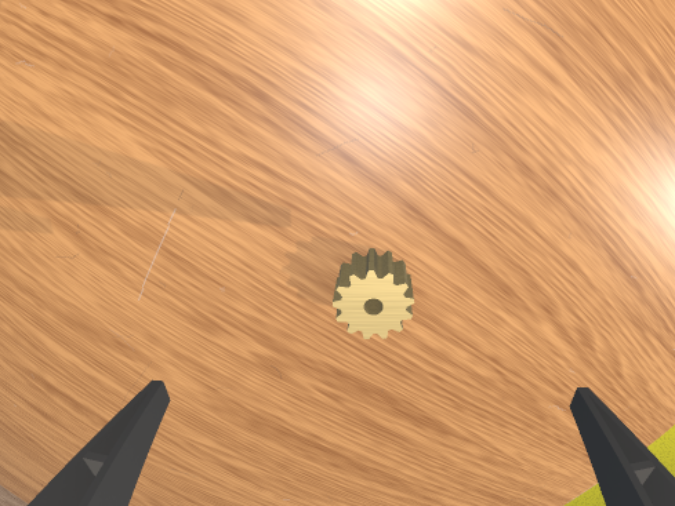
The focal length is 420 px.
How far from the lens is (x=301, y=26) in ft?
0.426

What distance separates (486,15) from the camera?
12.2cm

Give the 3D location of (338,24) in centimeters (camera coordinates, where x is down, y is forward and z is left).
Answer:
(-7.8, 12.8, 0.1)

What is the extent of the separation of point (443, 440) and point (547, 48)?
19.7 cm

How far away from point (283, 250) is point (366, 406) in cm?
9.2

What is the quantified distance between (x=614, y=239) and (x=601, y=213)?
1.5cm

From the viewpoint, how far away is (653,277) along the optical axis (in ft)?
0.510

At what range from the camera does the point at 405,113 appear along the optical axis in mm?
140

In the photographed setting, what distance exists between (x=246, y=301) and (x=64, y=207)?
0.324 feet

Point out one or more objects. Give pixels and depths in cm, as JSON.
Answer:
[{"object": "gear", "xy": [373, 287], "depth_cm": 14.9}]

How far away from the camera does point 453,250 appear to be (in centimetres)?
16.0

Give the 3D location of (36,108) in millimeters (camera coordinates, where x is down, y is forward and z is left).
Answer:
(-67, 147, 135)

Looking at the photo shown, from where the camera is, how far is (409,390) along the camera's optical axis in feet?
0.635

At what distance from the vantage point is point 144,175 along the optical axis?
0.516 ft

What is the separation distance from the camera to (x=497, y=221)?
153 millimetres
